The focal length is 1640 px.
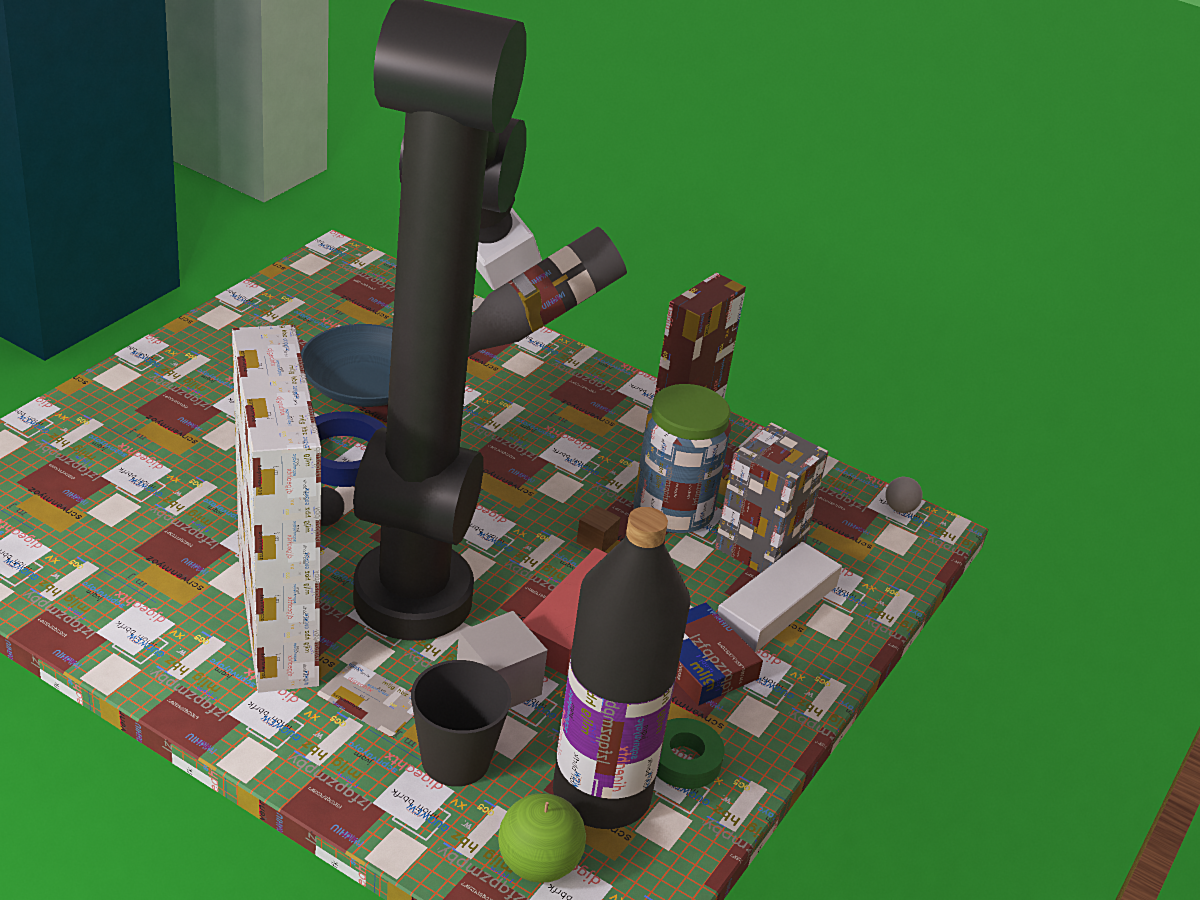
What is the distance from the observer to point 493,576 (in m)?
1.638

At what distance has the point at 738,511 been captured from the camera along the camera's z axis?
166.6 cm

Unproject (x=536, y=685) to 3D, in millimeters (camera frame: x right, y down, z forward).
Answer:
(-58, 216, 1504)

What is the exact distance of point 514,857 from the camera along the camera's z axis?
131.7cm

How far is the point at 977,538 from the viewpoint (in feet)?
5.814

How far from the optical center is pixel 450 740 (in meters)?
1.368

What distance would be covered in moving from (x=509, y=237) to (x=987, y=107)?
340.0 centimetres

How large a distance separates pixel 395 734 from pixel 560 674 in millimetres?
172

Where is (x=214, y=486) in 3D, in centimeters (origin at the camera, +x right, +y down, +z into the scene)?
(-40.0, 3.8, 169.9)

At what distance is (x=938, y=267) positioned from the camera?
3.936 m

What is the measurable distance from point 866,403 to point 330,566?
2.016 metres

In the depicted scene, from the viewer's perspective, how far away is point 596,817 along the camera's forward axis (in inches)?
54.82

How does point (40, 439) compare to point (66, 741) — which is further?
point (66, 741)

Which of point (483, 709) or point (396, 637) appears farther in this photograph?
point (396, 637)

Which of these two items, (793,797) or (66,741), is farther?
(66,741)

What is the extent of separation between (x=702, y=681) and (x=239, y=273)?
231.7 cm

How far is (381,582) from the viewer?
1.560 metres

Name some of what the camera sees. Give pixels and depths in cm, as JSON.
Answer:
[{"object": "box", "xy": [278, 505], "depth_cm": 135.1}, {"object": "block", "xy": [507, 654], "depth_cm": 147.2}]
